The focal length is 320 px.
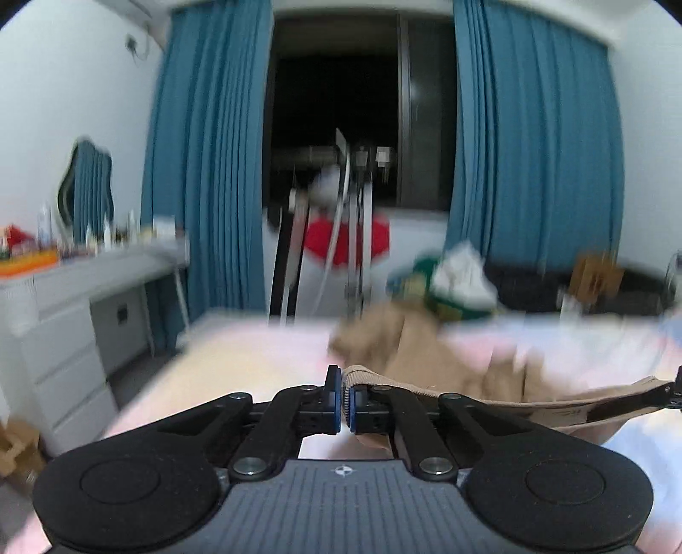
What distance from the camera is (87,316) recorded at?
0.871m

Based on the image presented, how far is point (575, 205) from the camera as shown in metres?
1.569

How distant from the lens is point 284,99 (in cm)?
190.3

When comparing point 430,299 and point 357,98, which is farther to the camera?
point 357,98

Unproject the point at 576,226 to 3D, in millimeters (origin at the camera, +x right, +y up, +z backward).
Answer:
(1470, 454, -1601)

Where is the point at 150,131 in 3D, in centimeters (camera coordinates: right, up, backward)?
(-137.3, 117.1, -169.5)

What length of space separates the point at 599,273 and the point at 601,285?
70 millimetres

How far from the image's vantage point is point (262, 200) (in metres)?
1.941

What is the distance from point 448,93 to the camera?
1728 millimetres

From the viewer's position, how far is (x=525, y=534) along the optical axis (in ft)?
0.124

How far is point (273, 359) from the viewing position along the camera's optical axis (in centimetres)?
52.5

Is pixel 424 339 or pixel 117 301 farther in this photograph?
pixel 117 301

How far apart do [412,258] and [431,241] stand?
0.498ft

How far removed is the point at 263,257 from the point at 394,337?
1621mm

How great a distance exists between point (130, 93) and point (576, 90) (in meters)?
2.868

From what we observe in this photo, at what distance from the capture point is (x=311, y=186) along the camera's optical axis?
206.0cm

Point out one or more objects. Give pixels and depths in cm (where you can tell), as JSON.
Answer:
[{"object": "grey dresser", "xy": [64, 320]}, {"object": "pastel bedsheet", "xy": [255, 353], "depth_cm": 53.9}, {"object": "tan garment", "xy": [431, 353], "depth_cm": 45.2}]

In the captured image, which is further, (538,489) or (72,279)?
(72,279)
